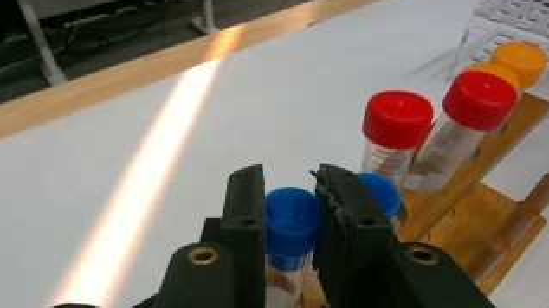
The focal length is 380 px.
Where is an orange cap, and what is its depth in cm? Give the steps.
Position in the image: (518, 56)
Opposite edges: (503, 45), (539, 75)
Size in the image = sqrt((539 - 503)^2 + (75 - 45)^2) = 47 px
Physical size ≈ 1.9 cm
Distance = focal length * physical size / size in the image = 380 * 1.9 / 47 = 15.4 cm
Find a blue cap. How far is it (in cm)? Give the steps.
Position in the image: (291, 203)
Opposite edges: (292, 187), (292, 270)
Size in the image = 270 - 187 = 83 px
Physical size ≈ 2.1 cm
Distance = focal length * physical size / size in the image = 380 * 2.1 / 83 = 9.6 cm
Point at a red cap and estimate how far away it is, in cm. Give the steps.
Position in the image: (399, 115)
Opposite edges: (365, 112), (429, 127)
Size in the image = sqrt((429 - 365)^2 + (127 - 112)^2) = 66 px
Physical size ≈ 2.0 cm
Distance = focal length * physical size / size in the image = 380 * 2.0 / 66 = 11.5 cm
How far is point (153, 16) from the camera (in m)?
2.035
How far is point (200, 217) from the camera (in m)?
0.260
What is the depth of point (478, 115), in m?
0.126
